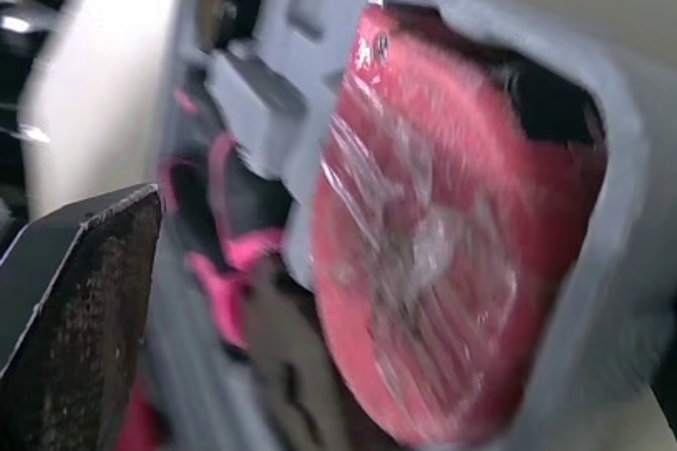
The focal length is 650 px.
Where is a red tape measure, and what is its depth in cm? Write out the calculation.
Pixel: (448, 246)
Edge pixels: (390, 433), (488, 71)
Apparent size = sqrt((488 - 390)^2 + (433 - 71)^2) = 375 px
Physical size: about 5.3 cm
Depth = focal length * physical size / apparent size = 650 * 5.3 / 375 = 9.2 cm
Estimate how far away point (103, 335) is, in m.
0.075
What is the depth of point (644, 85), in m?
0.065
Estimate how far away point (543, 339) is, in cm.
7.3
